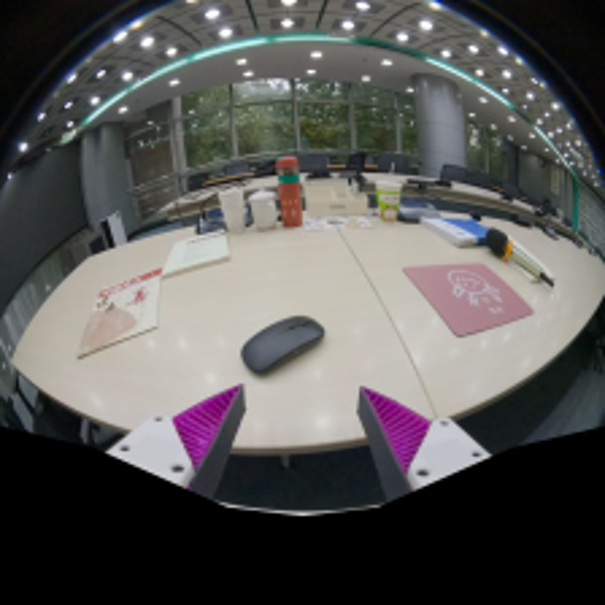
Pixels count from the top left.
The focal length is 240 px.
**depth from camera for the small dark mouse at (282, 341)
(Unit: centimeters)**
roughly 28.1 centimeters

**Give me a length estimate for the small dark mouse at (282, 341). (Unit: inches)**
roughly 4.0 inches

